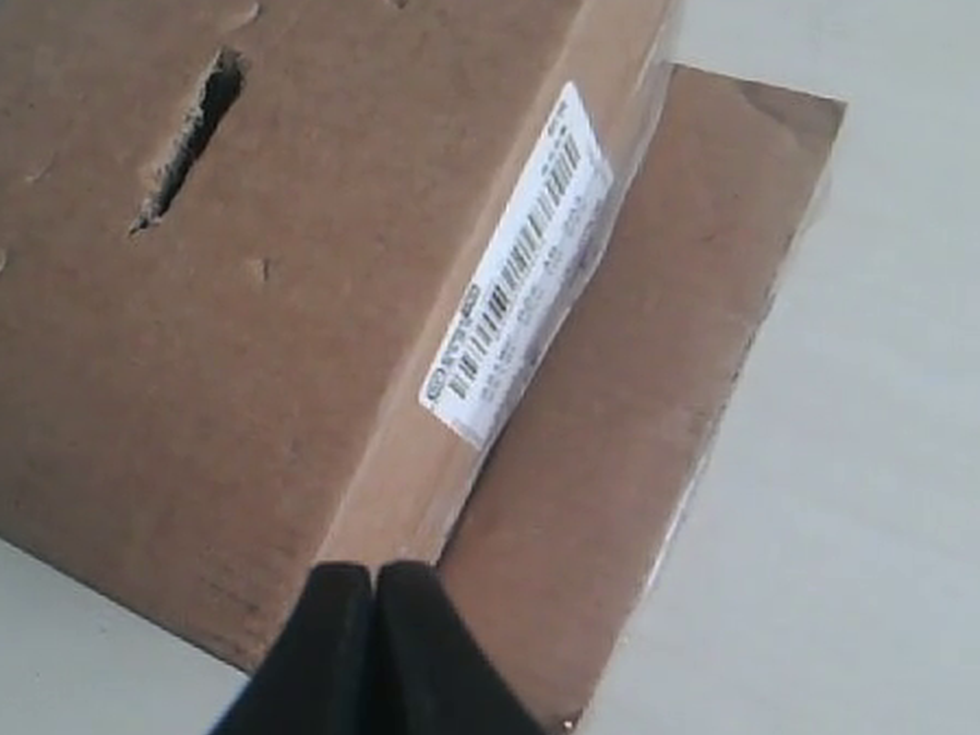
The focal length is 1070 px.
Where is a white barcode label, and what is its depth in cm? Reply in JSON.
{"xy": [538, 243], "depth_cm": 24.9}
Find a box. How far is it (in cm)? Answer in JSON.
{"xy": [199, 304], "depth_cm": 22.5}
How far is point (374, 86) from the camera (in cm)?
23.2
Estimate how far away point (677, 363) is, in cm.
30.9
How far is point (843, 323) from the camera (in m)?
0.305
